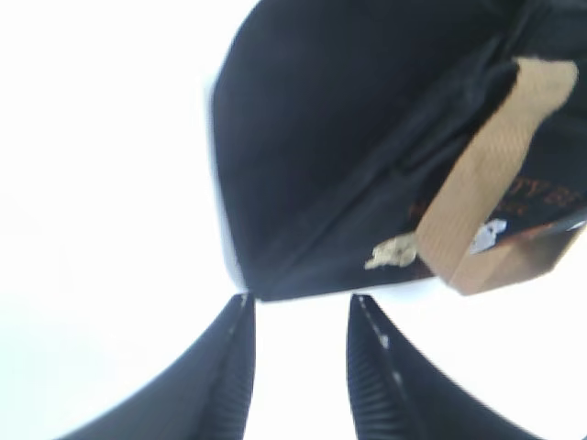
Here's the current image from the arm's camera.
Is the surface at <310, 316> located more distant from the camera compared to the surface at <418, 296>? Reply YES or NO. -> NO
Determine whether the surface at <392, 323> is positioned at a distance of less than 8 inches from the camera. Reply YES or NO. -> YES
Give the depth of the surface at <179, 379> relative to the camera. Use inches. -> 3.1
